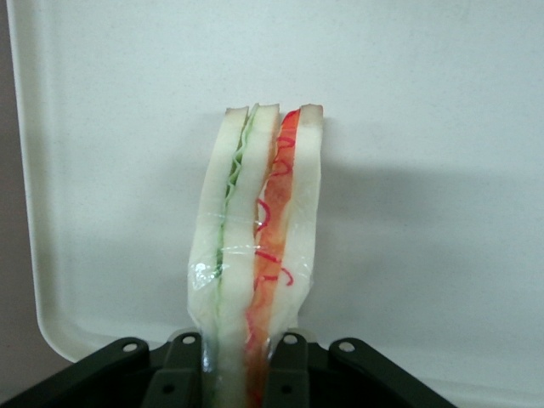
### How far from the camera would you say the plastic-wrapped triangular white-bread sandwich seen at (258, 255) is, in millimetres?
118 mm, roughly.

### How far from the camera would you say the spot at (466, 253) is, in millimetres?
194 mm, roughly.

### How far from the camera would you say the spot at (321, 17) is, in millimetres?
166 mm, roughly.

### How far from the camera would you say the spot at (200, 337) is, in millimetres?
119 mm, roughly.

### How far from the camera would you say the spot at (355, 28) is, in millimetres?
166 mm, roughly.

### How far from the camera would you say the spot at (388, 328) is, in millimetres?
210 mm, roughly.

